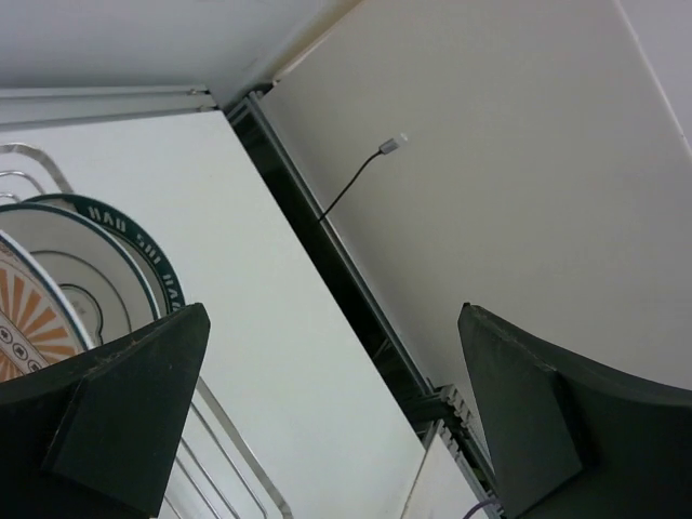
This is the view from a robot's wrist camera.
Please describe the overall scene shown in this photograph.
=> The photograph presents a tilted view of a white surface beside a plain, pale wall, with a dark gap and metal rails between them. On the left, several round, decorated plates stand in a wire rack, and a thin dark cable with a light-coloured end protrudes from the gap. Two dark gripper fingers extend into view from the lower part of the image.
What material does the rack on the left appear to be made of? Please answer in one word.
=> Metal
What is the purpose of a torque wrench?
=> A torque wrench is used to tighten a fastener, such as a bolt or nut, to a specified torque.
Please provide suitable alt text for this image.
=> Two dark gripper fingers are seen near decorated plates in a wire rack on a white surface.
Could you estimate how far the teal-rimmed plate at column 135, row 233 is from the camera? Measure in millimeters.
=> 302
